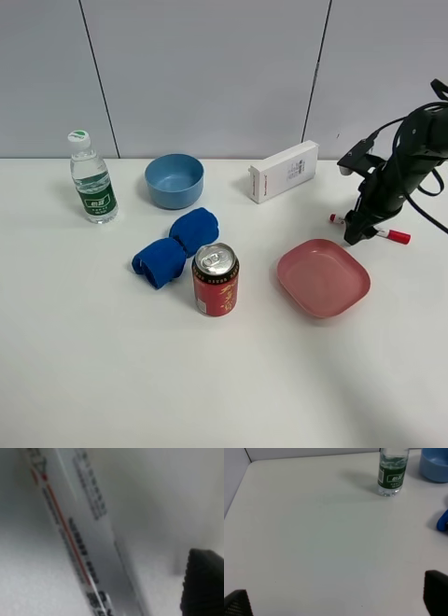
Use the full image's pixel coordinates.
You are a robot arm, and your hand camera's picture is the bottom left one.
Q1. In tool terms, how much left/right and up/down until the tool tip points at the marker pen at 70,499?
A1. Left 0.1 cm, up 2.9 cm

